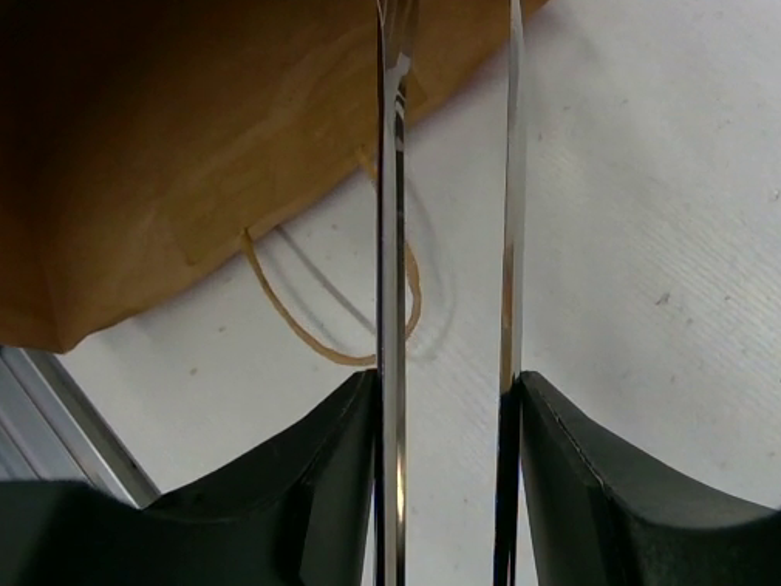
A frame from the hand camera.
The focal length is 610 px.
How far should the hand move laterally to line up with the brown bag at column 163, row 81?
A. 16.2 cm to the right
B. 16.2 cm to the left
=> B
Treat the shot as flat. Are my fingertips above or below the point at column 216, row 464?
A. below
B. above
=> B
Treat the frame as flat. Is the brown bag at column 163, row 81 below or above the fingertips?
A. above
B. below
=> A
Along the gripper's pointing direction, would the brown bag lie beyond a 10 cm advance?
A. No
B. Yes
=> B
